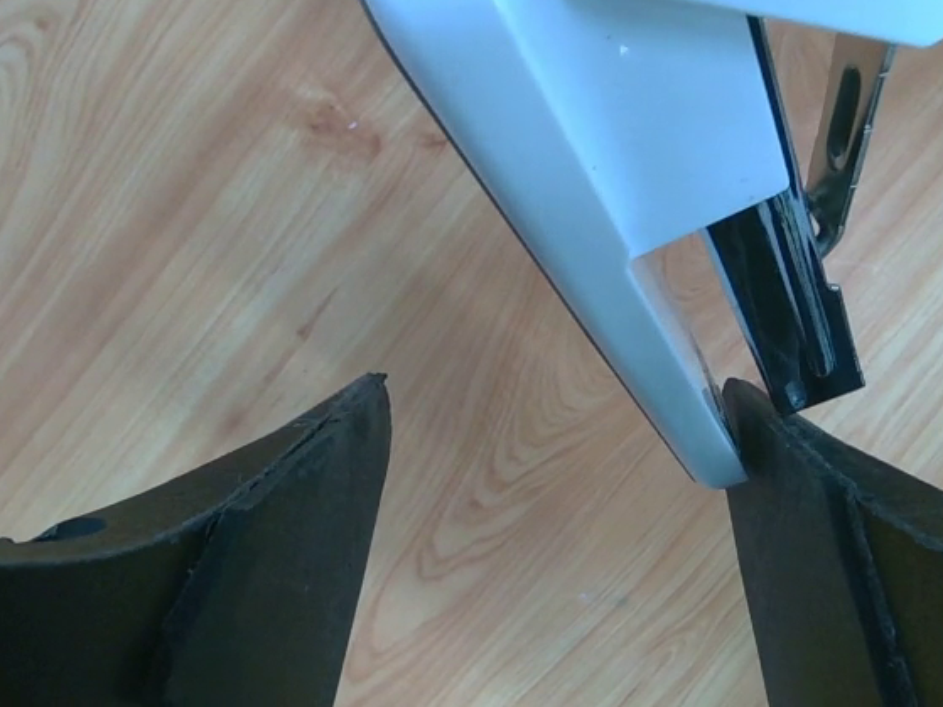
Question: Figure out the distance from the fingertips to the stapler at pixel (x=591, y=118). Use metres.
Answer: 0.091

